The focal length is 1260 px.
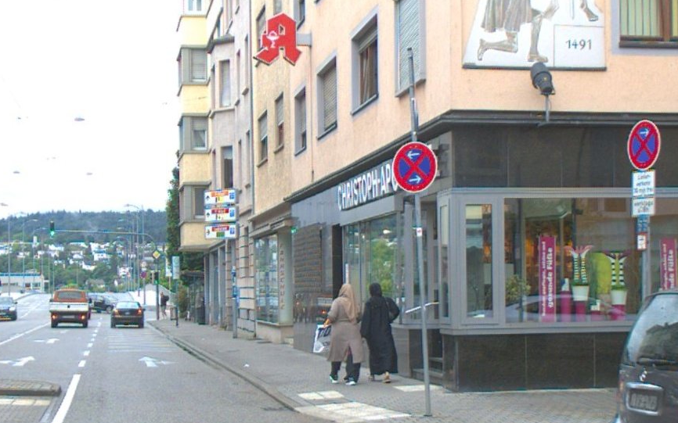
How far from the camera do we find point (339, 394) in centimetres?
1816

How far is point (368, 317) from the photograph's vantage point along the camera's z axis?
797 inches

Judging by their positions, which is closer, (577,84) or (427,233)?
(577,84)

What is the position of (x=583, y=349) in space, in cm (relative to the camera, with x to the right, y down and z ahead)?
(354, 190, 1834)

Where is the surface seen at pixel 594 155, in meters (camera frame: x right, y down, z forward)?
(3.70, -0.76, 18.55)

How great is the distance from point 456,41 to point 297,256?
15199 millimetres

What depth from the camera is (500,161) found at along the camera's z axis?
59.9 feet

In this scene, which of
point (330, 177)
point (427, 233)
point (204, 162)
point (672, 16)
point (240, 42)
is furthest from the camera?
point (204, 162)

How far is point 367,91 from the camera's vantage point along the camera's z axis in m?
25.4

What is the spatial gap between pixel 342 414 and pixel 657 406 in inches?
311

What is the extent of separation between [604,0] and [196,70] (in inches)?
1746

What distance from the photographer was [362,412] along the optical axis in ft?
52.1

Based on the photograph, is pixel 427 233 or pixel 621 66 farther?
pixel 427 233

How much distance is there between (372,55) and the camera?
24616 mm

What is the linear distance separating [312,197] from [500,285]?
43.1 feet

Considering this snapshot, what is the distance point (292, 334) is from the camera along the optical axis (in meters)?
36.4

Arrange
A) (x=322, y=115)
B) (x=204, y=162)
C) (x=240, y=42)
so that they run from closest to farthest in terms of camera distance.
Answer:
1. (x=322, y=115)
2. (x=240, y=42)
3. (x=204, y=162)

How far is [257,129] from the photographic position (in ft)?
137

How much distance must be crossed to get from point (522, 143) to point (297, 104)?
1533cm

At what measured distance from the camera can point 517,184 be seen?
1824cm

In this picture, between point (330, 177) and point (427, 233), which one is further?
point (330, 177)

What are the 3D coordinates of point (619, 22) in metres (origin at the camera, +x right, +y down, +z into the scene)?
(4.07, -2.61, 18.69)

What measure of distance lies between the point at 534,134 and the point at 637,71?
1.82 metres
